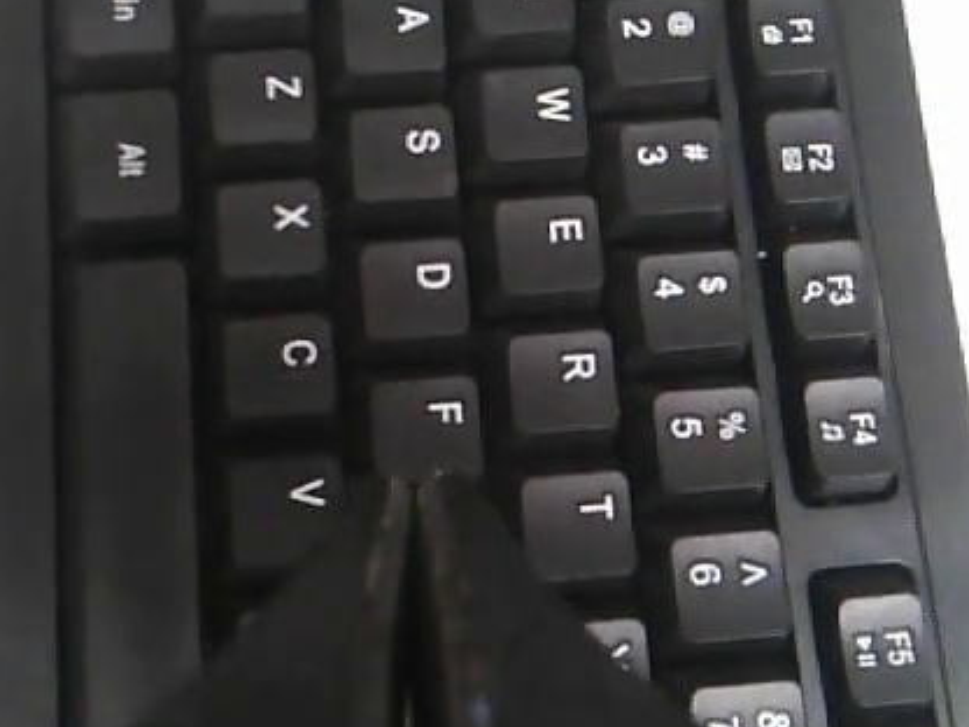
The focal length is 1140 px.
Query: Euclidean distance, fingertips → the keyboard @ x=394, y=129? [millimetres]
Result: Approx. 71 mm.
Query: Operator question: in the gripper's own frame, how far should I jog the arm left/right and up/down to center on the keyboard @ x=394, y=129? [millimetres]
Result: Left by 1 mm and up by 40 mm.
